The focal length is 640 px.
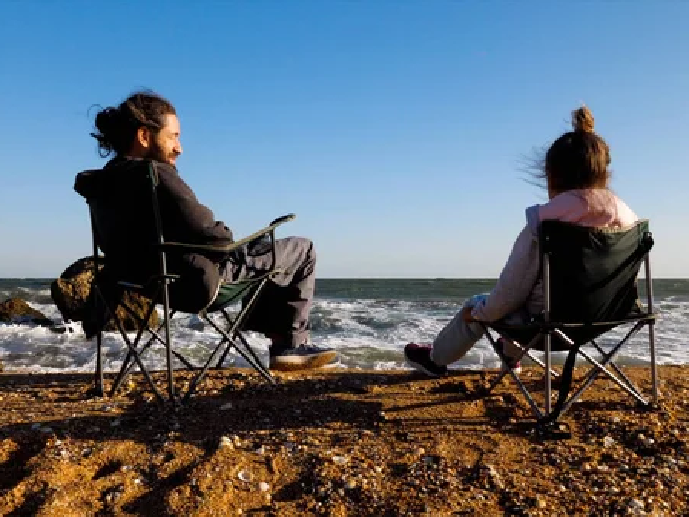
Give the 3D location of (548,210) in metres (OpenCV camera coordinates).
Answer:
(0.90, -0.21, 2.82)

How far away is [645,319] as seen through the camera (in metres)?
3.07

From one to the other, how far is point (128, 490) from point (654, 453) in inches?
83.5

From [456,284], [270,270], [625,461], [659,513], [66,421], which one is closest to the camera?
[659,513]

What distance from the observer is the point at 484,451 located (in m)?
2.67

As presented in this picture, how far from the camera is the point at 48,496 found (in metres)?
2.27

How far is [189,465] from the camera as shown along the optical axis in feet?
8.32

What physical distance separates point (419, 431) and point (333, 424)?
0.41 m

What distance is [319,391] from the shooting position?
12.1 ft

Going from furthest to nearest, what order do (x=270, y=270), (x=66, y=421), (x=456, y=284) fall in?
(x=456, y=284) → (x=270, y=270) → (x=66, y=421)

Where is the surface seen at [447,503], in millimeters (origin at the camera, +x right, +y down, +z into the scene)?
(358, 855, 2214)

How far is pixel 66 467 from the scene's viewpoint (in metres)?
2.50

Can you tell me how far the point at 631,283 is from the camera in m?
3.00

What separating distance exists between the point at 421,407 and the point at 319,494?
108 cm

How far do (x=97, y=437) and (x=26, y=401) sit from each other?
104 centimetres

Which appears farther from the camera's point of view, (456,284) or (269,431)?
(456,284)

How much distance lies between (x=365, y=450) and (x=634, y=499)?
1.03 meters

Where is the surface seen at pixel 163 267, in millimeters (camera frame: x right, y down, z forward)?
(-896, 46, 3143)

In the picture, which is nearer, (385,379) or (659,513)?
(659,513)

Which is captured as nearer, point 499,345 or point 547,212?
point 547,212

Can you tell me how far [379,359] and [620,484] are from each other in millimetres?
5867

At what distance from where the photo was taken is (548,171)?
301 centimetres

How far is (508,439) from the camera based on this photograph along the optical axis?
2.82 m
